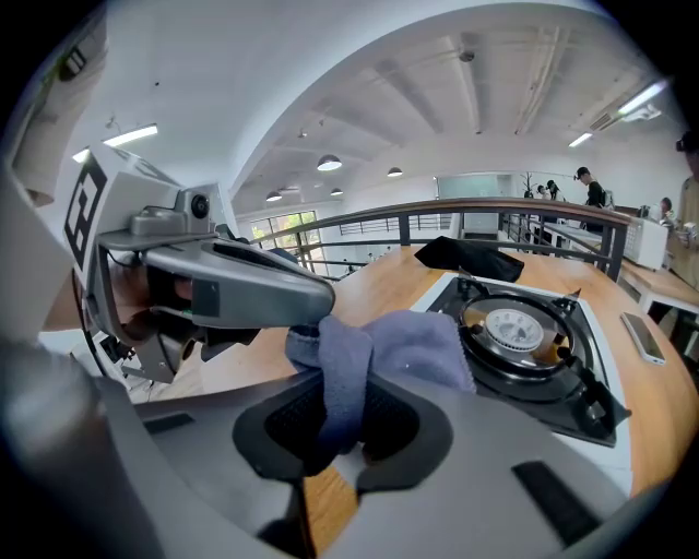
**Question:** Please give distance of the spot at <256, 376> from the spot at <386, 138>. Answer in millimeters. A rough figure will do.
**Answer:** Straight line: 6135 mm.

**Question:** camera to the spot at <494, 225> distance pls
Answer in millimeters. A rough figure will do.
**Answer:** Estimated at 4495 mm.

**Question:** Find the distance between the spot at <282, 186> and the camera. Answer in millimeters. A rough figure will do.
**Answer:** I'd say 5149 mm.

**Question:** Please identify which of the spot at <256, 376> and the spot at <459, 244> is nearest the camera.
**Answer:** The spot at <256, 376>, I think.

